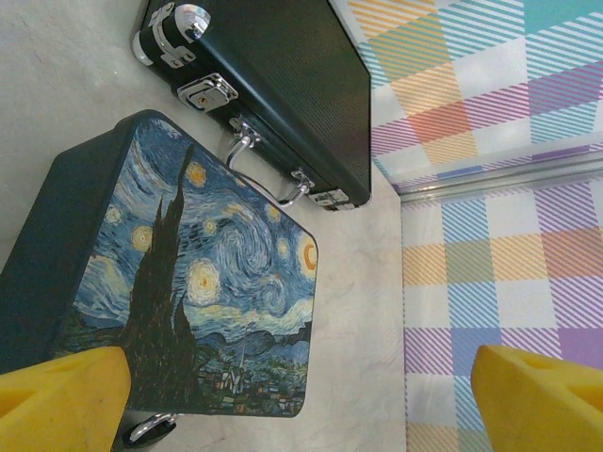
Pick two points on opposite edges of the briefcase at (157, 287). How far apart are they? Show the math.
True size ~ 12.9 cm
Opposite edges: (146, 409), (172, 122)
Size in pixels = sqrt((172 - 146)**2 + (409 - 122)**2) = 288 px
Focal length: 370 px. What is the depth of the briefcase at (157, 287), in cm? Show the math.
Distance = focal length * true size / size in pixels = 370 * 12.9 / 288 = 16.6 cm
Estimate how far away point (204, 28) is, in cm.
22.6
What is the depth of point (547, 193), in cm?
71.1
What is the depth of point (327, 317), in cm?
45.1
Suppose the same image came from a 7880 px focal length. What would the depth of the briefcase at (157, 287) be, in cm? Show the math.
Distance = focal length * true size / size in pixels = 7880 * 12.9 / 288 = 353.0 cm
